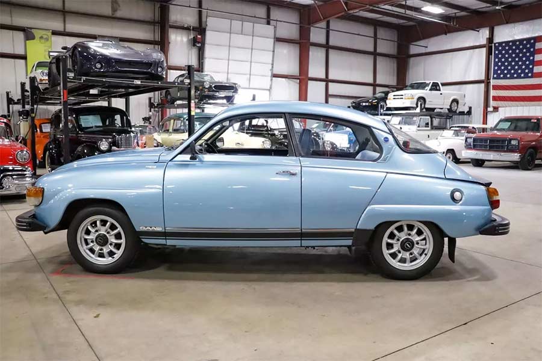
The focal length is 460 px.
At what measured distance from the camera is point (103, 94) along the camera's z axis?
33.5ft

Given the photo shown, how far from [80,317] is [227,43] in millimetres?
19850

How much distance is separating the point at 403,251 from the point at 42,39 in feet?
60.2

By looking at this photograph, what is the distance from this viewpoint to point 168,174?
411 cm

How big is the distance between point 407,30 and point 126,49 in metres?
25.1

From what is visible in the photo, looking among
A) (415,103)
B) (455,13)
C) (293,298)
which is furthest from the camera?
(455,13)

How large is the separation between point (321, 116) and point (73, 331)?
8.94 feet

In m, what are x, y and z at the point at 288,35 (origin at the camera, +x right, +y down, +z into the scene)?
(0.91, -7.75, 24.31)

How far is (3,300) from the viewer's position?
377 cm

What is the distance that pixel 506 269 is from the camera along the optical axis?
4.69 meters

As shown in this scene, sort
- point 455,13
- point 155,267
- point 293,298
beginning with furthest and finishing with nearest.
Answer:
1. point 455,13
2. point 155,267
3. point 293,298

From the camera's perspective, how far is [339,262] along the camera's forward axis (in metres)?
4.83

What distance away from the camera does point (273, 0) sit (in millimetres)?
23031

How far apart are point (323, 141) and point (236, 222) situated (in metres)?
1.15

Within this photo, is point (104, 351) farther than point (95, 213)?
No

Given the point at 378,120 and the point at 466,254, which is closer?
the point at 378,120

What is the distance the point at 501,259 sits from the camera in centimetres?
505

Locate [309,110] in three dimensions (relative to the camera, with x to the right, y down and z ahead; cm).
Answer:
(36, -66, 429)

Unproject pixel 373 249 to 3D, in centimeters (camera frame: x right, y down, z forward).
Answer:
(94, 64, 421)

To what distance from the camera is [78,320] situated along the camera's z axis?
11.1 ft

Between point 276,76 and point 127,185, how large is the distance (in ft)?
68.0

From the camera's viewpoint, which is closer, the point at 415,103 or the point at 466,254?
the point at 466,254

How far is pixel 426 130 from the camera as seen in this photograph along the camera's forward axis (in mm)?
18875
